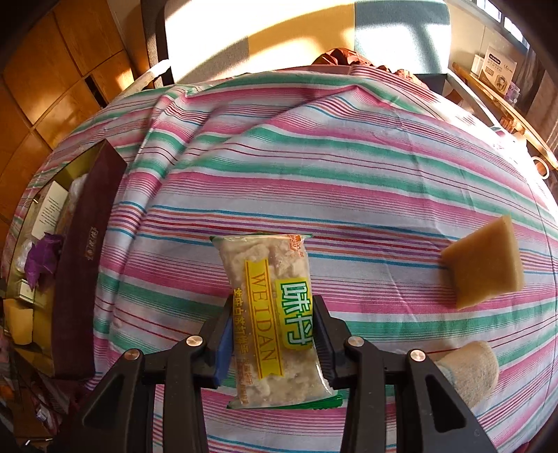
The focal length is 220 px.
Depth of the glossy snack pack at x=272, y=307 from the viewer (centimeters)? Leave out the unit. 10.1
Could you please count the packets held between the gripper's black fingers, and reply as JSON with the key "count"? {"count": 1}
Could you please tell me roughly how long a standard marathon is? About 42 kilometres
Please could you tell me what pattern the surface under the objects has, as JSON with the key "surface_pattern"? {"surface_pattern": "striped"}
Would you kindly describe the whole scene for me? A black gripper reaches over a bed-like surface, with a clear packet of food bearing yellow and green labels between its fingers. A dark box holding assorted items sits on the left, and a tan block and a pale rounded object lie on the right. Wooden furniture can be seen in the background.
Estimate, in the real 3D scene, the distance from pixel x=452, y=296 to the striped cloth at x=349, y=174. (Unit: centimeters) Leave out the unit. 14.8
